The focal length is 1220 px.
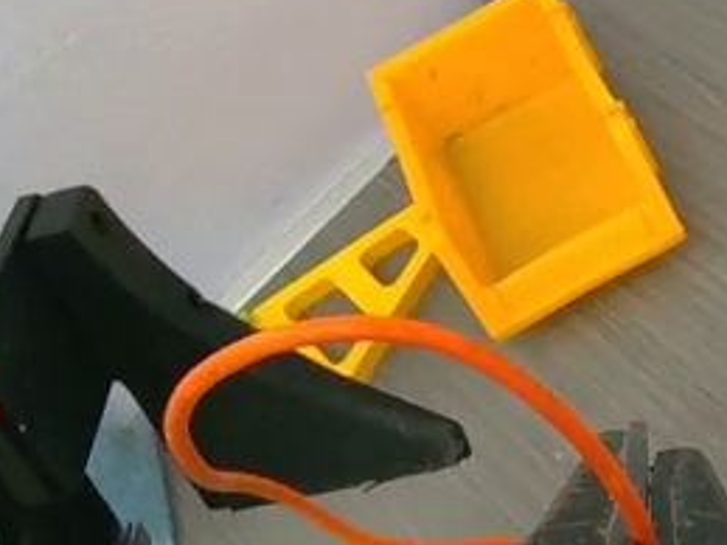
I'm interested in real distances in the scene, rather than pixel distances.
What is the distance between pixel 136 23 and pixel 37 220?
0.459 meters

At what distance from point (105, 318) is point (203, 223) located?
536mm

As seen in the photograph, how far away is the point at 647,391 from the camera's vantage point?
629 millimetres

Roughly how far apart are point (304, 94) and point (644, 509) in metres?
0.742

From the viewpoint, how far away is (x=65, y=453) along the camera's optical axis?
11.91 inches

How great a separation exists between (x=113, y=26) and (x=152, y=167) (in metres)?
0.099

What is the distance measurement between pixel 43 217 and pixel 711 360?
1.314ft

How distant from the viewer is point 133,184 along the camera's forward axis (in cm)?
81.1

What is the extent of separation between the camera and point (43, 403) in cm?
30.0

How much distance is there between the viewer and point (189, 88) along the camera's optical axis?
79.4 cm

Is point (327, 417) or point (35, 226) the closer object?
point (35, 226)

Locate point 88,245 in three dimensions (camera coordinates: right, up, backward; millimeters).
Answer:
(-61, 6, -309)

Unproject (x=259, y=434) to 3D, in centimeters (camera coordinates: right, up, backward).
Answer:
(-2.6, -4.3, -33.9)

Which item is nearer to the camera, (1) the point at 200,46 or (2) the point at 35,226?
(2) the point at 35,226

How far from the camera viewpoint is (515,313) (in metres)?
0.654

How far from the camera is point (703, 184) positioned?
0.676 m

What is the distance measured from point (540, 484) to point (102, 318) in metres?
0.364

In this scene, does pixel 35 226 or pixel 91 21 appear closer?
pixel 35 226

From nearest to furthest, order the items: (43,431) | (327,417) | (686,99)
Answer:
(43,431) < (327,417) < (686,99)

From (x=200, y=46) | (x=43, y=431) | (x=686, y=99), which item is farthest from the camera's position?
(x=200, y=46)

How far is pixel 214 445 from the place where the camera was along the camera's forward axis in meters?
0.343

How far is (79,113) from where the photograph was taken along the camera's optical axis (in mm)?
766

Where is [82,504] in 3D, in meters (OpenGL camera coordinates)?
(-0.066, -0.057, -0.322)
